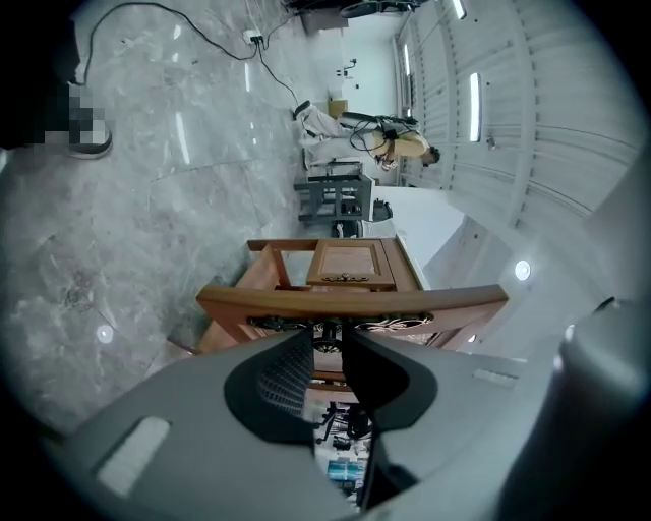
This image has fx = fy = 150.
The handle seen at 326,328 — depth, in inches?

4.3 in

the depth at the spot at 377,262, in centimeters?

53.7 cm

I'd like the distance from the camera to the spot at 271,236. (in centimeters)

100.8 cm

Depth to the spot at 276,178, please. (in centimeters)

103.5 cm

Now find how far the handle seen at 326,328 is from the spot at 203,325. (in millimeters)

631 mm

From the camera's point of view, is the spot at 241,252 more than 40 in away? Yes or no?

no

